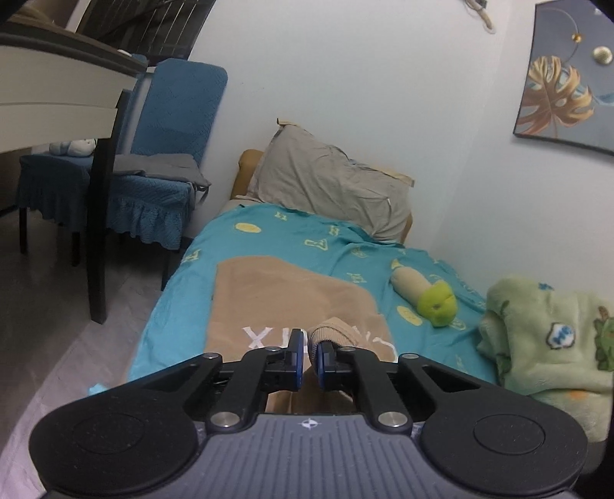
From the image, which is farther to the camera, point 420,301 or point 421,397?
point 420,301

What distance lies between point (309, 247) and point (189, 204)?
51.0 cm

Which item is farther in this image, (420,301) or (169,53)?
(169,53)

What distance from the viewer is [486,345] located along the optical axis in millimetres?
558

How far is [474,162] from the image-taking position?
1.280 meters

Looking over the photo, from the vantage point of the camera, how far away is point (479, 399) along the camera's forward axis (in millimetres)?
62

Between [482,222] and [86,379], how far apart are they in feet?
5.370

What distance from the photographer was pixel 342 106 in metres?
1.162

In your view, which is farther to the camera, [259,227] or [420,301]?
[259,227]

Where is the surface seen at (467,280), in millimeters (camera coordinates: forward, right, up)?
(1211, 747, -59)

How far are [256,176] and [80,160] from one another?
74.0 cm

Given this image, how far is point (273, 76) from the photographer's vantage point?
3.552ft

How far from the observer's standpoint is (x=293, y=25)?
3.205 ft

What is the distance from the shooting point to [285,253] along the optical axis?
690mm

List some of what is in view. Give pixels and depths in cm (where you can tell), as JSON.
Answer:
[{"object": "grey pillow", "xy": [326, 184], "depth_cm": 108.7}, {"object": "teal bedsheet", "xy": [422, 342], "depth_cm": 52.1}, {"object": "tan sweatshirt", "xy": [284, 303]}, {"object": "dark table leg", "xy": [102, 227], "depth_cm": 62.7}, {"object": "folded green blanket", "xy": [549, 338], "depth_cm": 38.6}, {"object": "ribbed sleeve cuff", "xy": [332, 334]}]

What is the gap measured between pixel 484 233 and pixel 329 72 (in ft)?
3.408

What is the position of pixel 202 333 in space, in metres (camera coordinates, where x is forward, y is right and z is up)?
(0.353, -0.142, -0.087)

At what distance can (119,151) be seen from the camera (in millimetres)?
1049
